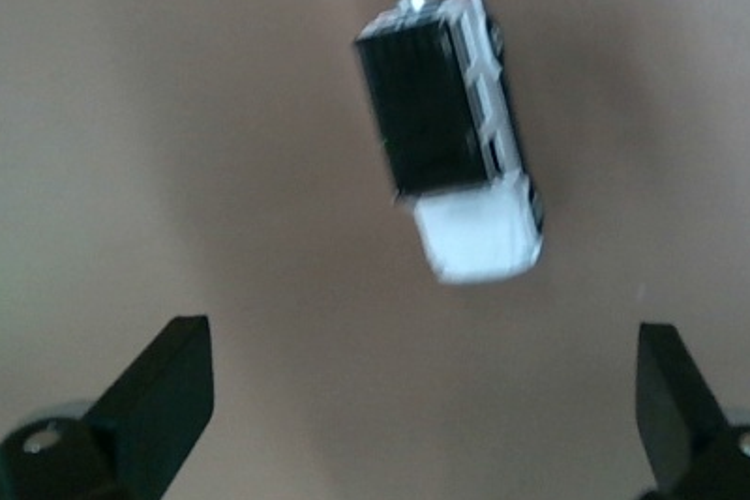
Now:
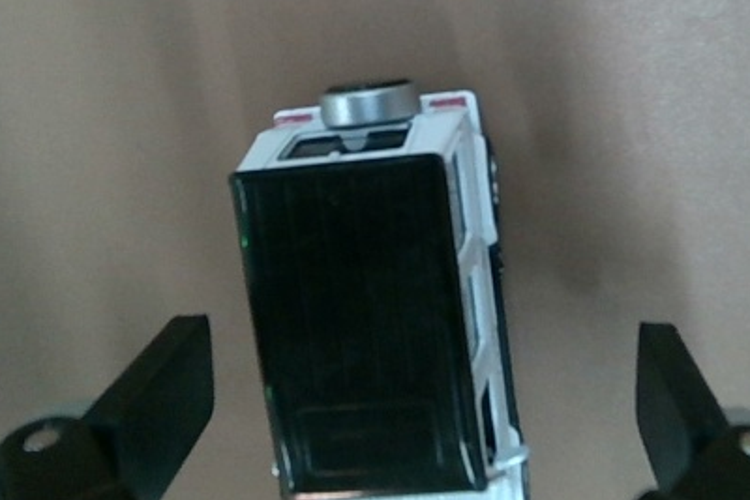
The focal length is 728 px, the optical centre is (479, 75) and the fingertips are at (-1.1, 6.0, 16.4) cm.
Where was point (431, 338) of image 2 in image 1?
[454, 106]
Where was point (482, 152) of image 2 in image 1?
[486, 20]
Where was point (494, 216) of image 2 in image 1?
[495, 55]
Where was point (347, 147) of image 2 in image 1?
[407, 20]
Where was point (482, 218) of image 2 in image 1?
[483, 53]
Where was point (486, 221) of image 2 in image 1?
[487, 56]
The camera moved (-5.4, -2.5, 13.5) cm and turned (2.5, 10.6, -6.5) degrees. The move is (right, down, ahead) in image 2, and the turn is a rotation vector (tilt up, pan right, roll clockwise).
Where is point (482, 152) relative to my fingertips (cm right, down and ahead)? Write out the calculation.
In image 1: (486, 20)
Lens distortion: small
Without the rotation = (486, 20) rotated by (-2.5, -10.6, 6.5) degrees = (355, 45)
Parallax in x = 355 - 482 = -127 px
Pixels from centre = 355 - 479 = -124 px
Depth = (focal length * move right - pixels from centre * move ahead) / parallax = (728 * (-5.4) - (-124) * 13.5) / (-127) = (-3931.2 - (-1674)) / (-127) = -2257.2 / (-127) = 17.8 cm
Right of the camera = (x - centre x) * depth / focal length = (482 - 479) * 17.8 / 728 = 0.1 cm
Down from the camera = (y - centre y) * depth / focal length = (152 - 75) * 17.8 / 728 = 1.9 cm
Offset = (right, down, depth) - fingertips = (0.1, 1.9, 17.8) - (-1.1, 6.0, 16.4) = (1.2, -4.1, 1.4) cm
Between the fingers? no
